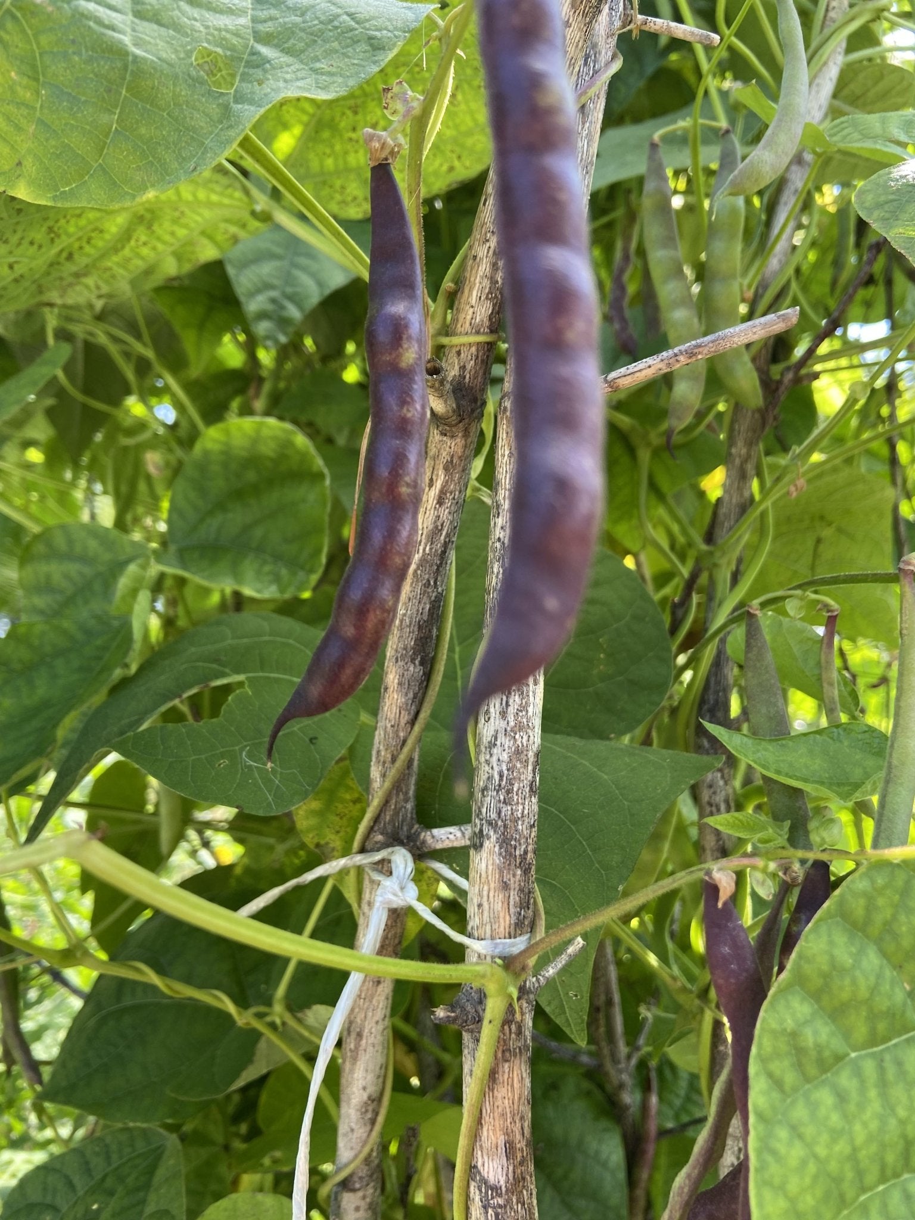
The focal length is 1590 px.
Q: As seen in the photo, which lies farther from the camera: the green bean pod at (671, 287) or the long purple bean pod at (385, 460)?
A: The farther one is the green bean pod.
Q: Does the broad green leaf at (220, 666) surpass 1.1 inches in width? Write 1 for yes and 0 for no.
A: 1
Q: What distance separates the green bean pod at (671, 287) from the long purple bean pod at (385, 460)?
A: About 8.3 inches, straight-line.
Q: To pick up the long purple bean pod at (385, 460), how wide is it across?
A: Best guess: 0.5 inches.
